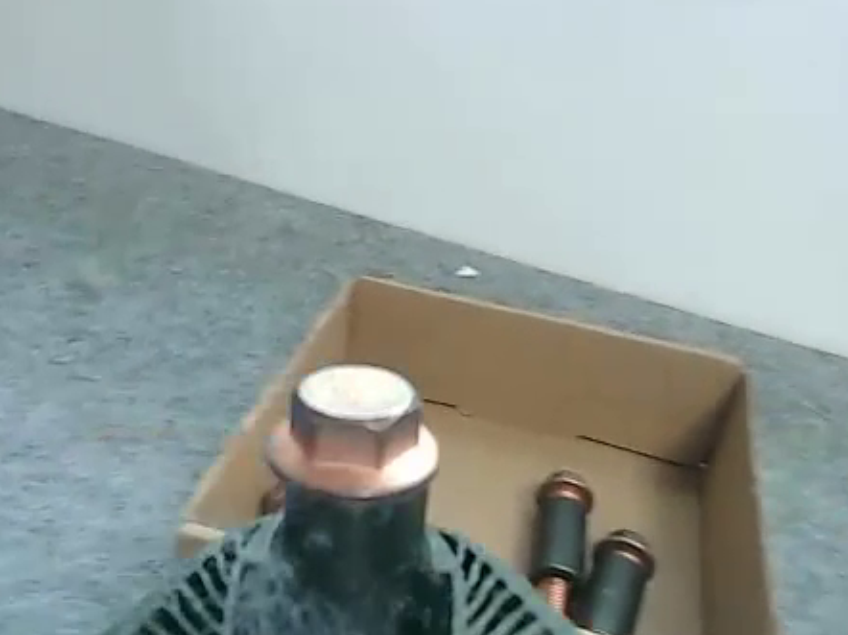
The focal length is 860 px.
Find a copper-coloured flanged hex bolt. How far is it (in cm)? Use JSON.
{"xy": [563, 497], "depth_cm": 29.9}
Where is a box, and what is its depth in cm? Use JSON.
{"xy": [534, 394], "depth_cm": 34.6}
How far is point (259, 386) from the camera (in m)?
0.365
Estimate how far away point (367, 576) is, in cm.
10.2
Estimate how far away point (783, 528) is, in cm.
32.5
